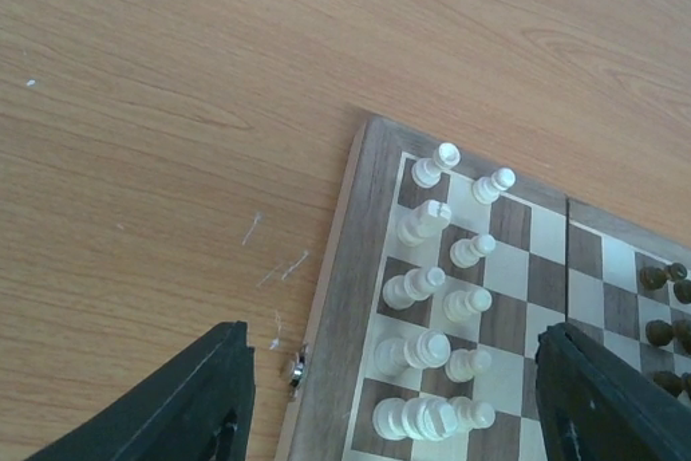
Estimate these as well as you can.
Q: lateral offset of the board at (564, 261) from the end effector's fingertips. (in cm) Tell me briefly. Answer: Approximately 10.5 centimeters to the right.
I want to know the distance between the gripper fingertips and the dark brown rook at (686, 291). (in cm) Tell me briefly. Answer: Something like 32.8 centimeters.
How far is the white chessmen at (427, 170) in front of your fingers, counting only the gripper's forward direction, in cm? Tell me briefly. Answer: Around 19.4 centimeters forward.
how much to nudge the hand left or right for the pawn at (488, 188)
(in cm) Tell me briefly. Answer: My estimate is 5.4 centimeters to the right.
How far forward along the approach axis does the pawn at (488, 188) sit relative to the gripper's fingertips, in cm? Tell me briefly. Answer: It's 20.3 centimeters.
Exercise: find the lateral displacement from the fingertips to the white chessmen at (427, 170). (in cm) Tell me briefly. Answer: It's 1.8 centimeters to the right.
